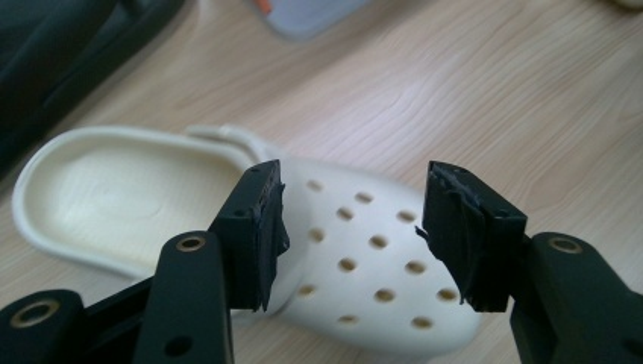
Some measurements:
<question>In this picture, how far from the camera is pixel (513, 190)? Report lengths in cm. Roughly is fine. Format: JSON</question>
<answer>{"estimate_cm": 25}</answer>
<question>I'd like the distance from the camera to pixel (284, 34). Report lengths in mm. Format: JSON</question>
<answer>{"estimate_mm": 266}</answer>
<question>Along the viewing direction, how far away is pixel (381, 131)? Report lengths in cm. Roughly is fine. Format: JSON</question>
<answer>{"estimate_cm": 25}</answer>
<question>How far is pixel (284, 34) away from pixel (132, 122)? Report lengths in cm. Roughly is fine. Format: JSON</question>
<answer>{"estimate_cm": 13}</answer>
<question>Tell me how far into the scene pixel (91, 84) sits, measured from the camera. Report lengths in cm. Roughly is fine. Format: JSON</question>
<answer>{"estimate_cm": 24}</answer>
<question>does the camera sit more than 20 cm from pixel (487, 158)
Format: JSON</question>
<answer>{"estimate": true}</answer>
